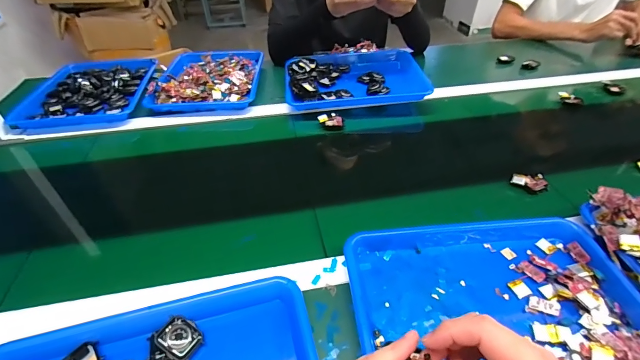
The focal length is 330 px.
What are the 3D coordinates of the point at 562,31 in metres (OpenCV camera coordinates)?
(0.725, -0.444, 0.973)

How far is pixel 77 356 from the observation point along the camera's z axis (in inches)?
13.59

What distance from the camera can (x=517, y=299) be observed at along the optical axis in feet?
1.298

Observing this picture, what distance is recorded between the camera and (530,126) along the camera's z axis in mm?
1224

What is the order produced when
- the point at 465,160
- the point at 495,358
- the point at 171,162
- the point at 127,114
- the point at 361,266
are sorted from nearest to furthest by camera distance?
the point at 495,358
the point at 361,266
the point at 127,114
the point at 171,162
the point at 465,160

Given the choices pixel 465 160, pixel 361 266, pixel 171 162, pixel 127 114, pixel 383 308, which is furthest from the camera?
pixel 465 160

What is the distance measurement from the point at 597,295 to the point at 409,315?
8.61 inches

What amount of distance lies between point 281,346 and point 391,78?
67.9 centimetres

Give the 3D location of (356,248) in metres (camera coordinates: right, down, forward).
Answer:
(0.048, 0.090, 0.432)

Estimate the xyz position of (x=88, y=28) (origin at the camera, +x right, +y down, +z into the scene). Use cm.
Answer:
(-110.8, -72.3, 155.9)

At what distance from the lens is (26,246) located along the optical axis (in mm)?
684

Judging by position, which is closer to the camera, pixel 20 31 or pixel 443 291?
pixel 443 291

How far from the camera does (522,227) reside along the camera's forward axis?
478 millimetres

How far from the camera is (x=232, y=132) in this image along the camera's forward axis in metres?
0.770

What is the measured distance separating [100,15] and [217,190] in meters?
1.160

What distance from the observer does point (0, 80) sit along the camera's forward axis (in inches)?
55.03

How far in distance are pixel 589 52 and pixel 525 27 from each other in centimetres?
25.6

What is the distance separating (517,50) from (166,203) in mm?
1273

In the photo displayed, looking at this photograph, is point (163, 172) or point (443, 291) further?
point (163, 172)

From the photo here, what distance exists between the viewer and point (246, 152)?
1.117 meters

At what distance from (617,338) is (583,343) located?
3.6cm

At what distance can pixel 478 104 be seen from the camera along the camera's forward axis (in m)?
1.258
